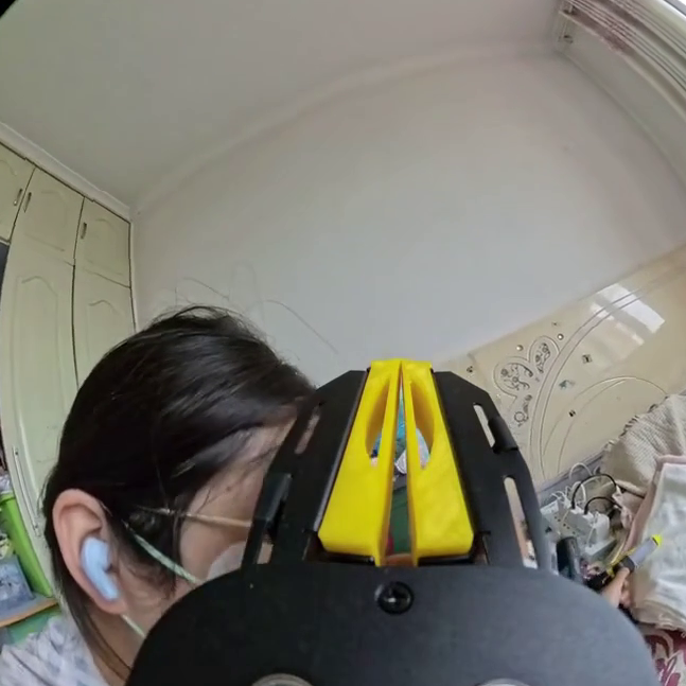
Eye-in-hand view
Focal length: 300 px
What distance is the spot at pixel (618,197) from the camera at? 156 centimetres from the camera.
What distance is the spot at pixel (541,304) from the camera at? 162 centimetres from the camera.
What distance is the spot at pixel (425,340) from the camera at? 178 centimetres from the camera.
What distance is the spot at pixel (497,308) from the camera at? 169 centimetres from the camera.
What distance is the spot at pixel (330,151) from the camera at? 205 centimetres from the camera.
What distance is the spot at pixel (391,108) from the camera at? 203 centimetres from the camera.
